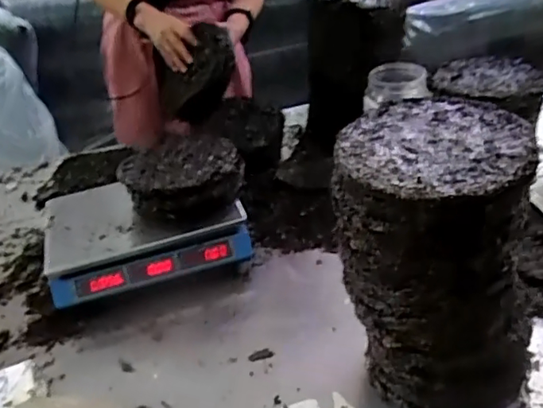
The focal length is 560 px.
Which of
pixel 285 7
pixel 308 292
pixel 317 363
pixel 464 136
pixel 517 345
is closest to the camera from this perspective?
pixel 464 136

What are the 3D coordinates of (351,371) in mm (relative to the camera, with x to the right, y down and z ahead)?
(115, 240, 807)

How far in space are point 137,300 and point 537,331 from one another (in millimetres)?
626

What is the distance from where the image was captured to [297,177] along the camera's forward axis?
1.17 m

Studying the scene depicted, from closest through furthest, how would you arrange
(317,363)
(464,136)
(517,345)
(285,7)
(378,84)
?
(464,136)
(517,345)
(317,363)
(378,84)
(285,7)

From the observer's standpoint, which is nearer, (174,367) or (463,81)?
(174,367)

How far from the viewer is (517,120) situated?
60.3 cm

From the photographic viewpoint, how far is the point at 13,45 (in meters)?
2.10

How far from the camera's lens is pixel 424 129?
2.068 feet

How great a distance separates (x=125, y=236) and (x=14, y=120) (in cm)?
57.9

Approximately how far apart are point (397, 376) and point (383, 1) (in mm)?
750

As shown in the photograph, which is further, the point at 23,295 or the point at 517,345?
the point at 23,295

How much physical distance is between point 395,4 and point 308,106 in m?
0.41

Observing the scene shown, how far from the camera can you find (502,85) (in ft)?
3.42

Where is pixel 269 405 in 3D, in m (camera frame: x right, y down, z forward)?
(-0.003, 0.276, 0.775)

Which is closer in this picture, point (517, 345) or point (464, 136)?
point (464, 136)

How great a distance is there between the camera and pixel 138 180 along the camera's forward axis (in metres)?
0.96

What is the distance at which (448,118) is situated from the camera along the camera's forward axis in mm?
640

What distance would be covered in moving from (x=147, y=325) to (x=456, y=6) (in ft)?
3.69

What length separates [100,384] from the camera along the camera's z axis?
824 mm

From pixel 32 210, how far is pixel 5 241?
11.7 centimetres

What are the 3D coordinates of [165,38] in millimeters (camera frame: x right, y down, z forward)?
(-226, -354, 1209)

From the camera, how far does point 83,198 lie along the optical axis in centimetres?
105.3
